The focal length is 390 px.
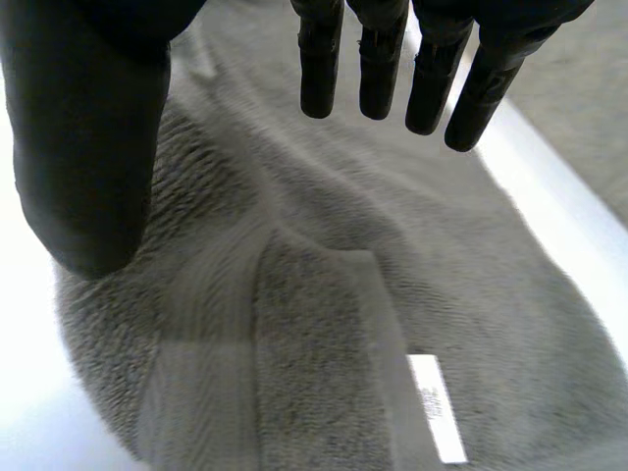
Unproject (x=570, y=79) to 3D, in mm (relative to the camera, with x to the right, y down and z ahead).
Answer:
(415, -243, 610)

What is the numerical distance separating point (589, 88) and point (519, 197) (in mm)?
248

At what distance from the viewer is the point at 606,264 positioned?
0.455m

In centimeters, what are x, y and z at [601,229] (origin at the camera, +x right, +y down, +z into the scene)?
(38.4, -0.4, 50.5)

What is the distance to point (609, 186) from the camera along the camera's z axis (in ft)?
1.824

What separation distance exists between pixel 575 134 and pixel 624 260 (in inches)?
8.98

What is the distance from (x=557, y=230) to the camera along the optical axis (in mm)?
476

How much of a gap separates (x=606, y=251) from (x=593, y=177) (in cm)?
15.9

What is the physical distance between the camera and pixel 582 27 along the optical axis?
0.601 meters

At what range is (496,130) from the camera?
598 mm

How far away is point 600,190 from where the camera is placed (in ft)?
1.857

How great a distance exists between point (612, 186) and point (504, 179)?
6.96 inches

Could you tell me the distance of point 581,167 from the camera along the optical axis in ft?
1.930

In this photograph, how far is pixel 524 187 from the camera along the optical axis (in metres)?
0.521
